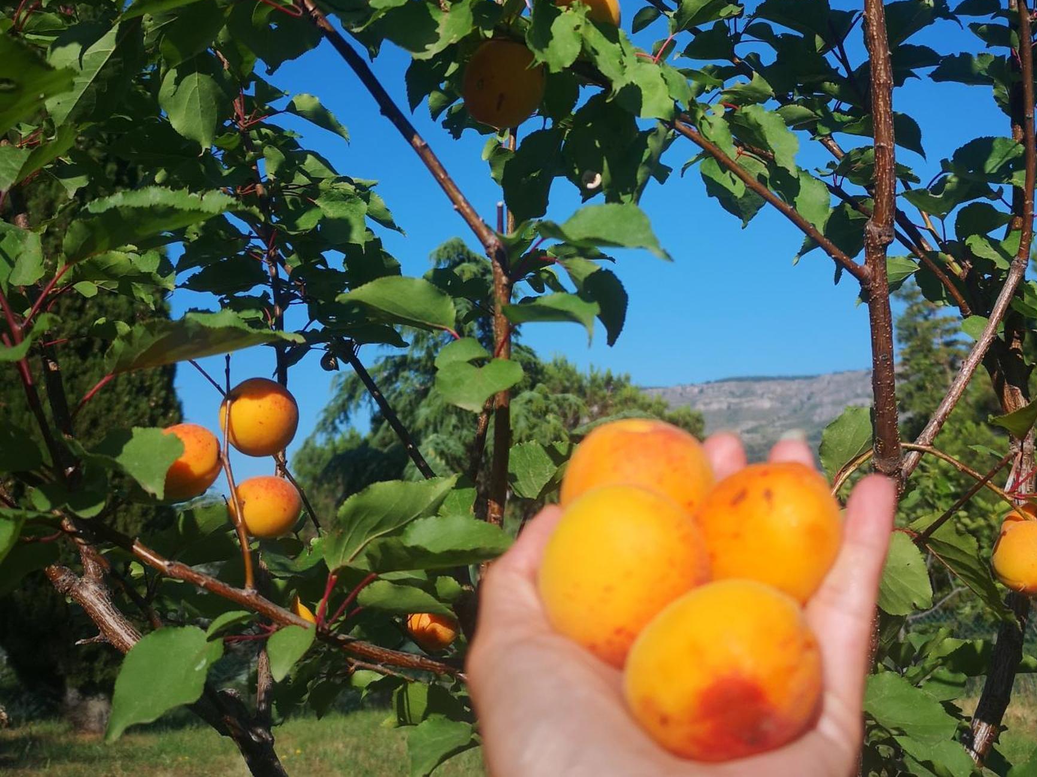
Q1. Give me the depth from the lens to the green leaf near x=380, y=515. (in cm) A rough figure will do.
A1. 53 centimeters

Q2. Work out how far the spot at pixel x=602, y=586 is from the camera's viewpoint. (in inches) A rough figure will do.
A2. 17 inches

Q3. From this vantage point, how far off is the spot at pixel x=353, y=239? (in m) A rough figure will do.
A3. 0.70 meters

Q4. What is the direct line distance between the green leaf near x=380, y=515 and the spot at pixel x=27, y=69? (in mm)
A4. 231 millimeters

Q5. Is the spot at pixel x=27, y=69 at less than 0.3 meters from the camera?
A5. Nope

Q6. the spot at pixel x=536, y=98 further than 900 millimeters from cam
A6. Nope

